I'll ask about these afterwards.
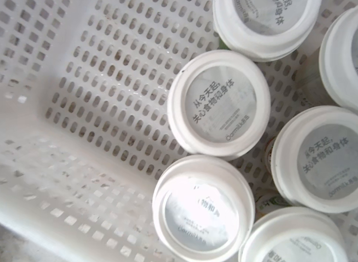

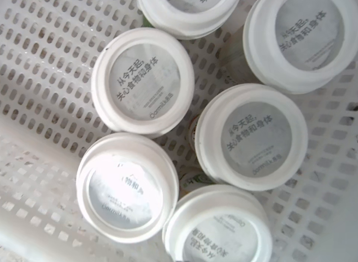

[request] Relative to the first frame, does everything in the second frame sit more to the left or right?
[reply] left
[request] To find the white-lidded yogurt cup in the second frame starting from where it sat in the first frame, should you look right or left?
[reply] left
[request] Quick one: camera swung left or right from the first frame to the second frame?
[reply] right
